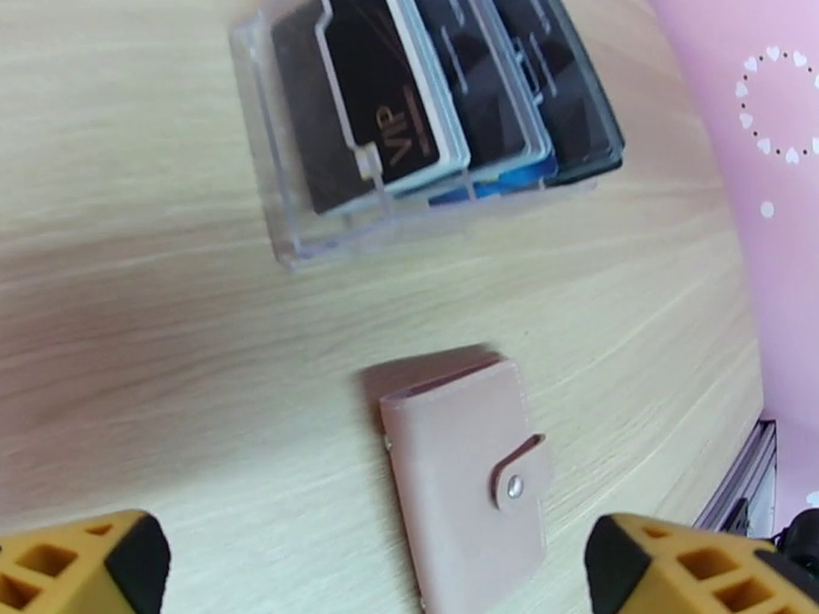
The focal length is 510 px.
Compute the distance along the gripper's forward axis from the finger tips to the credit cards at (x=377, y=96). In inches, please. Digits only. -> 4.5
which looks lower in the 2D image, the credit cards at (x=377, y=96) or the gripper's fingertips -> The gripper's fingertips.
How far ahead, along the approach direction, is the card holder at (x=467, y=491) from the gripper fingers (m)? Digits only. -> 0.072
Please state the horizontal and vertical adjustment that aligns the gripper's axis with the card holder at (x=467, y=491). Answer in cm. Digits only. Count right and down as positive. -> [3.7, 6.7]
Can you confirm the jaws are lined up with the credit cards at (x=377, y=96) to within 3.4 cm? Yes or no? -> No.
